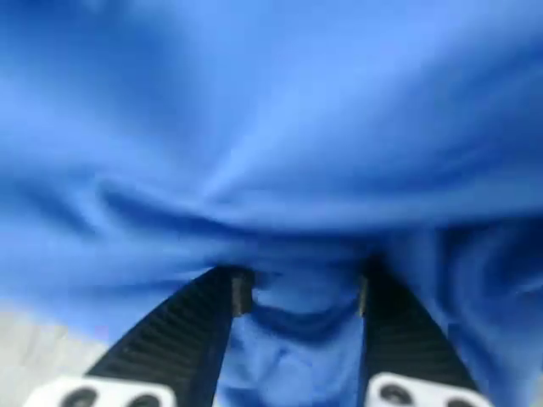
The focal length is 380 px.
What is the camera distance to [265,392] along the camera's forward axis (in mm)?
144

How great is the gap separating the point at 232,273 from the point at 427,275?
0.061m

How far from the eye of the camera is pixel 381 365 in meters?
0.083

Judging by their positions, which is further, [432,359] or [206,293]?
[206,293]

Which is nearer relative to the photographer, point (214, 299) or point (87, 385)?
point (87, 385)

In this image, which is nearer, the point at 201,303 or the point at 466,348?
the point at 201,303

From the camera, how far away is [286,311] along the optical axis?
0.135m

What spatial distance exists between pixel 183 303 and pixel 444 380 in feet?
0.215

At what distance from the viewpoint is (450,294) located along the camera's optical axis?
121 mm

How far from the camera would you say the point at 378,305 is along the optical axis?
0.343ft

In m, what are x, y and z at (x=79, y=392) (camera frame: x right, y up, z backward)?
(-0.038, -0.036, -0.072)

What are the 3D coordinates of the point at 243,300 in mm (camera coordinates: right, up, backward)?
(-11, -31, -123)

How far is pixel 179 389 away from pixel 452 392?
54 mm

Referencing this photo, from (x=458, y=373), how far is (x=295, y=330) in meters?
0.063

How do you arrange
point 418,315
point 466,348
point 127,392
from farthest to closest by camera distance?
point 466,348 → point 418,315 → point 127,392

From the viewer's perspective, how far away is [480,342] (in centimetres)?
12.5

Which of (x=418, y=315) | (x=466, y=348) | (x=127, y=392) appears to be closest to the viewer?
(x=127, y=392)

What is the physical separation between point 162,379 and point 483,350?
103 mm

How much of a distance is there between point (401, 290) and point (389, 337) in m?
0.022

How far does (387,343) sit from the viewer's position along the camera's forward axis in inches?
3.54

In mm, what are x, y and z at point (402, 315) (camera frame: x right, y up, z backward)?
(32, -29, -101)

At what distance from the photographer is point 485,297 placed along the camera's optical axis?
0.387ft

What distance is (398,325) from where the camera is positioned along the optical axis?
0.097m
